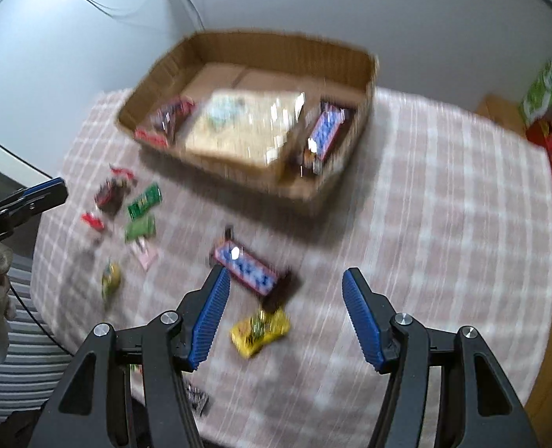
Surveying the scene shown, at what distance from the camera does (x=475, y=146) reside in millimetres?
185

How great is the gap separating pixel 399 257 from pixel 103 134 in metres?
0.45

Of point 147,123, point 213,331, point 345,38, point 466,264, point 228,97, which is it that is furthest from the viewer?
point 345,38

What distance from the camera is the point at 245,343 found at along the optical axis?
17.5cm

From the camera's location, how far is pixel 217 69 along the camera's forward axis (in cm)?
27.7

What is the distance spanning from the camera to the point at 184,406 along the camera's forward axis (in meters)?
0.04

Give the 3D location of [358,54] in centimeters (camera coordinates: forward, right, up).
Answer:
(17.9, 7.8, 16.1)

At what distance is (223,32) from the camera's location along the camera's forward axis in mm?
224

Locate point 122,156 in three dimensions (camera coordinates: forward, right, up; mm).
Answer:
(278, -214, 90)

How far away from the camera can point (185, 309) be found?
83 mm

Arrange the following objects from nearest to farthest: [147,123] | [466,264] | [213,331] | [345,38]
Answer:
[213,331], [466,264], [147,123], [345,38]

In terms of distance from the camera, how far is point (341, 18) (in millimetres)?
438

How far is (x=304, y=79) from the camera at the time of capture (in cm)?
23.9

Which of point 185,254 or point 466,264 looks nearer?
point 466,264

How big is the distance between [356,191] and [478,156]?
0.15 meters

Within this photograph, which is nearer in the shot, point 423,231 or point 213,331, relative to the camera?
point 213,331

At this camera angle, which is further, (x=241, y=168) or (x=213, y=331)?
(x=241, y=168)

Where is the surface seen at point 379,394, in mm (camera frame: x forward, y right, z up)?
(148, 82, -141)

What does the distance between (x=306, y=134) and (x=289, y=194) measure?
0.261ft

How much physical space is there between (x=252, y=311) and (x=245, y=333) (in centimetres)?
2.1

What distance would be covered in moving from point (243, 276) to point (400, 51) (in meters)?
0.69

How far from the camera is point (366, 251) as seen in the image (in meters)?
0.19

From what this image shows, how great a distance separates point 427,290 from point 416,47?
0.64m
